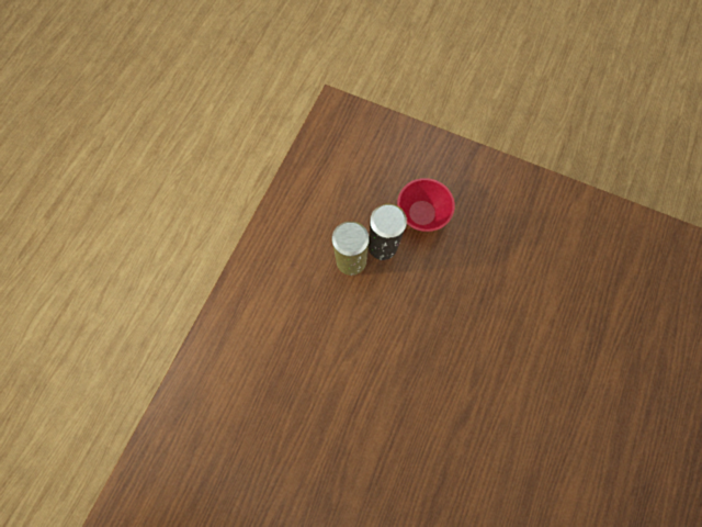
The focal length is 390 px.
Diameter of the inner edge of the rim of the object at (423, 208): 9.1 centimetres
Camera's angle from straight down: 15 degrees
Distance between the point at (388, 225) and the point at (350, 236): 5.8 centimetres
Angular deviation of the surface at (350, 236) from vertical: 90 degrees
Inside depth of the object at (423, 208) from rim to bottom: 3.9 centimetres
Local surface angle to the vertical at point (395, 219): 90 degrees
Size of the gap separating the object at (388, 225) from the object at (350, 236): 0.9 centimetres
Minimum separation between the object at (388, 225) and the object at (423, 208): 2.0 centimetres
